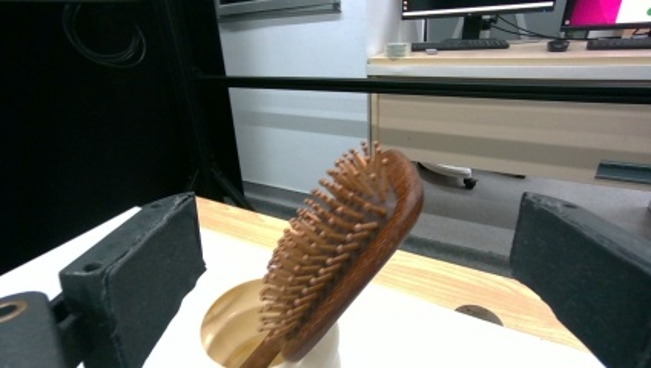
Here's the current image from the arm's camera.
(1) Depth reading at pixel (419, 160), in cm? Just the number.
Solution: 141
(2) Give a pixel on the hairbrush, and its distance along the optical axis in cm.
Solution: (344, 246), 15 centimetres
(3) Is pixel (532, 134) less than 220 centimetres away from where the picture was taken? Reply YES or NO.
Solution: YES
